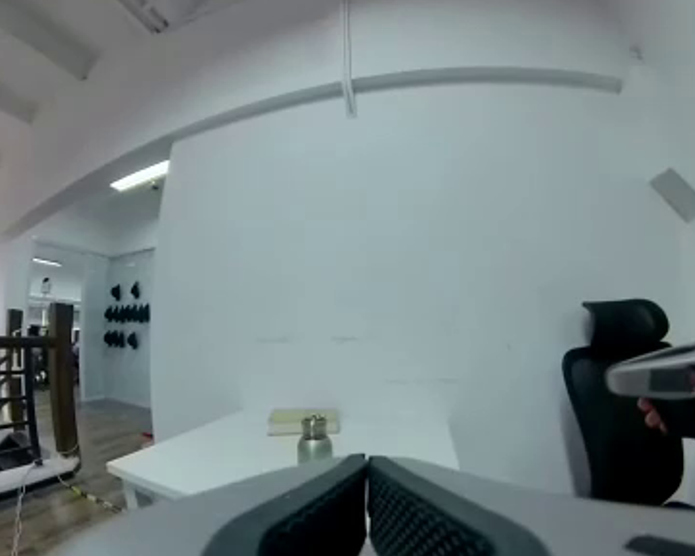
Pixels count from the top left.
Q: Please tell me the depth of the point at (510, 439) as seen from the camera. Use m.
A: Approx. 0.828 metres.
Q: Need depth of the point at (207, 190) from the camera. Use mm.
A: Approx. 1386 millimetres.
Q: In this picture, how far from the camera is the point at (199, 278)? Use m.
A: Approx. 1.295 metres.
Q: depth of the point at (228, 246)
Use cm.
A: Approx. 128.0 centimetres.
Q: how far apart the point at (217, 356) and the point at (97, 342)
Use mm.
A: Approx. 4919 millimetres.
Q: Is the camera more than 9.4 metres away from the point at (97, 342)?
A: No.
